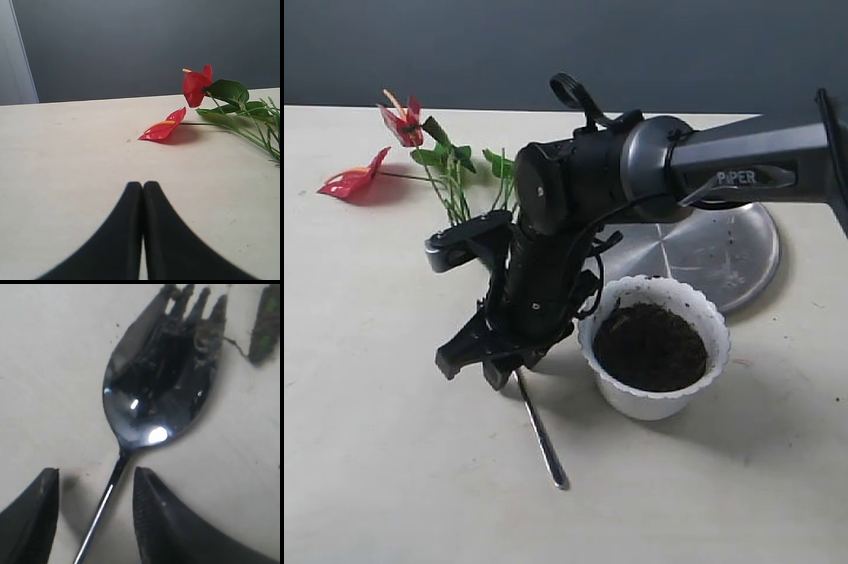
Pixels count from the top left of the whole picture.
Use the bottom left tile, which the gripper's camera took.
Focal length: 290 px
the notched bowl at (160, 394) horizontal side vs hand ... Right.
